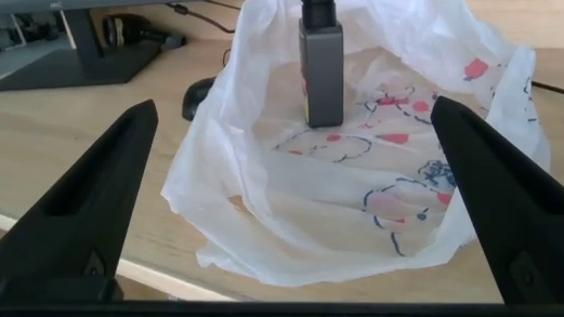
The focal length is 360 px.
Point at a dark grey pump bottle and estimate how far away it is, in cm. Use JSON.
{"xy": [320, 57], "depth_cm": 33.6}
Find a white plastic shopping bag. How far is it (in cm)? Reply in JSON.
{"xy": [359, 200], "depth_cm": 25.9}
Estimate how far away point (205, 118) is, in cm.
28.6
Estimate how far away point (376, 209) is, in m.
0.250
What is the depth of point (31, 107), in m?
0.497
